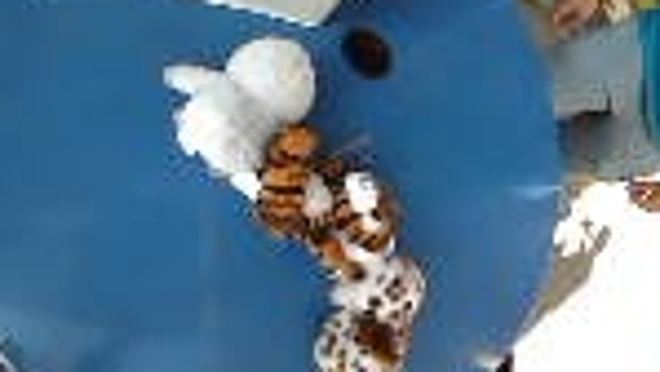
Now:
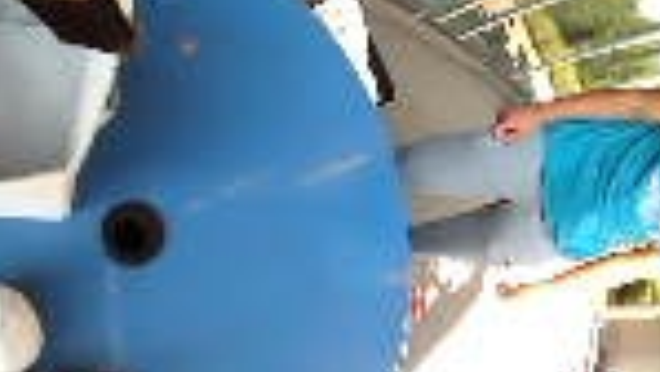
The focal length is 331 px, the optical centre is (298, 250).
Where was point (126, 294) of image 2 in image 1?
[363, 98]
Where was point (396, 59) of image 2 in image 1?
hidden
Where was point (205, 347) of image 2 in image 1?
[420, 162]
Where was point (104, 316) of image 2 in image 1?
[346, 111]
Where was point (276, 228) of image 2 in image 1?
[466, 85]
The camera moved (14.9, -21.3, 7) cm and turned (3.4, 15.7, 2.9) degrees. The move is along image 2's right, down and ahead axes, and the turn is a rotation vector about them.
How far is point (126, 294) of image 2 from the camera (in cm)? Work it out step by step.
Same point in image 1: (363, 98)
Lens distortion: too large to triangulate
Estimated depth ≈ 33.2 cm
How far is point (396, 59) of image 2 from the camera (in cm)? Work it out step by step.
Same point in image 1: hidden, so can't triangulate
Estimated depth ≈ 190.8 cm
